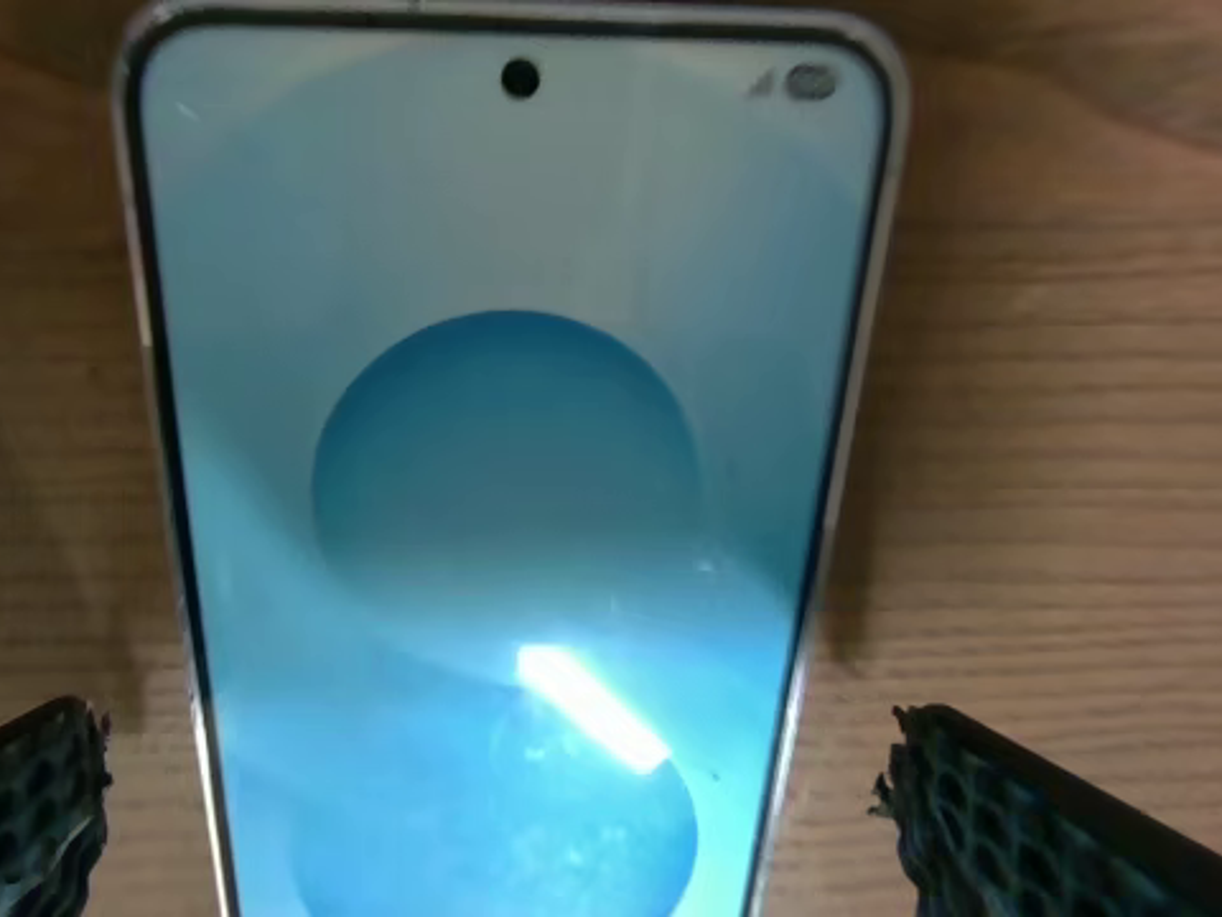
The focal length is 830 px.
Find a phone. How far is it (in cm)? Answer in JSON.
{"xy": [515, 217], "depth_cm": 7.6}
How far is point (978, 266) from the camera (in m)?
0.089
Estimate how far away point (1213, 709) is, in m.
0.115
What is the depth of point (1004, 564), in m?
0.104
